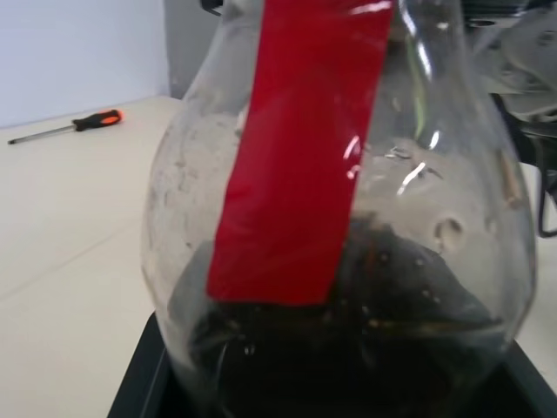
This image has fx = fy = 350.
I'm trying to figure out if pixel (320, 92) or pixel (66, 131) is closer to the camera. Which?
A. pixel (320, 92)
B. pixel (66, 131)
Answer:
A
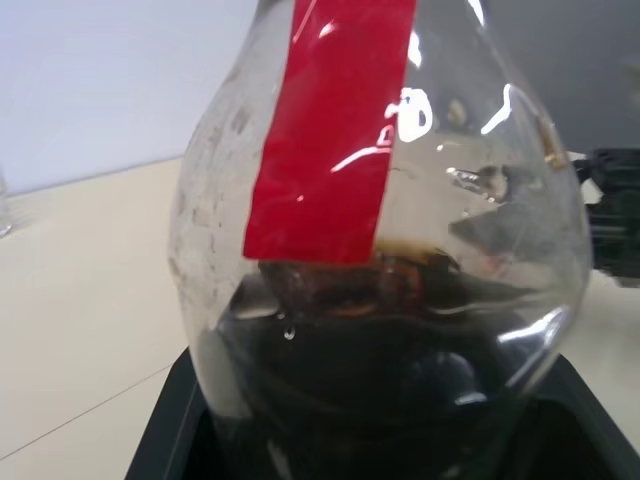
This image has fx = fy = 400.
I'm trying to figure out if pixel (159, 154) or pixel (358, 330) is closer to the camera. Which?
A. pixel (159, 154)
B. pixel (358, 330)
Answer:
B
